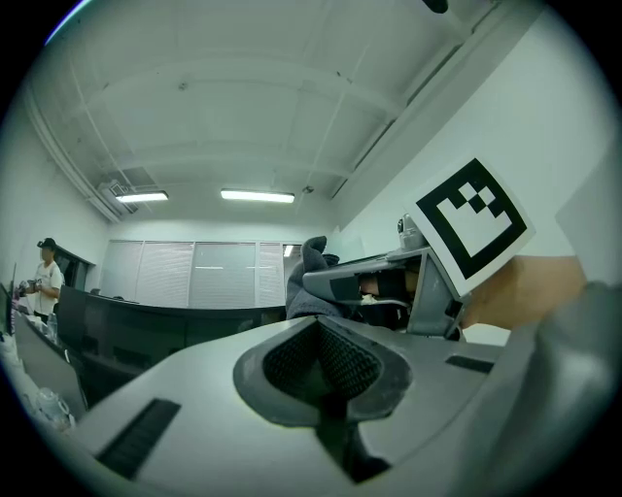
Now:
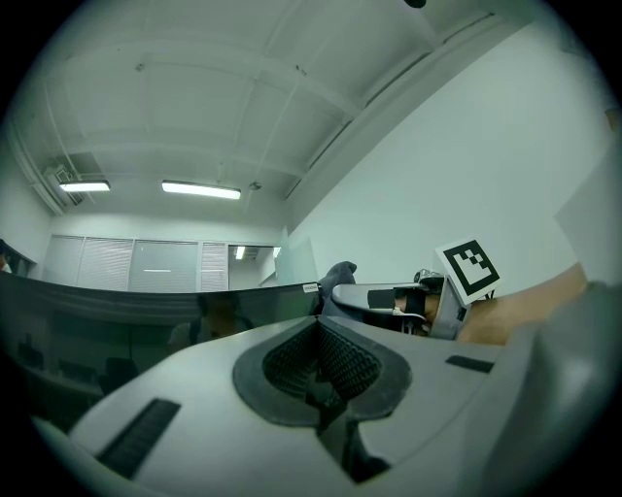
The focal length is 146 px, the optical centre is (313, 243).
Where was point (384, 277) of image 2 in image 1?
hidden
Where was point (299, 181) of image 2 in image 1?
[345, 181]
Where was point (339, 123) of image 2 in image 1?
[383, 123]
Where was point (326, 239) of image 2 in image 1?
[378, 238]
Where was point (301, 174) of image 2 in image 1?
[347, 174]
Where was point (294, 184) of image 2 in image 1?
[340, 184]
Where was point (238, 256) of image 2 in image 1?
[286, 254]
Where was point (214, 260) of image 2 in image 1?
[271, 258]
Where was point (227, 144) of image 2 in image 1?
[277, 151]
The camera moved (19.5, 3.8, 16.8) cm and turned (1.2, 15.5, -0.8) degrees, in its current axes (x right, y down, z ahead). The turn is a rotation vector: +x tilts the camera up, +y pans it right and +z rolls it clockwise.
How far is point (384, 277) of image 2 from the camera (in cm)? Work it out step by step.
Same point in image 1: hidden, so can't triangulate
Depth by eye ≈ 128.8 cm
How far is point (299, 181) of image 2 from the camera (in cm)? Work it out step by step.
Same point in image 1: (345, 181)
Lens distortion: small
Without the rotation = (345, 181) rotated by (-1.2, -15.5, 0.8) degrees = (306, 186)
Disparity in x = 306 − 299 = 7 px, too small to triangulate
Depth by eye ≈ 306.7 cm
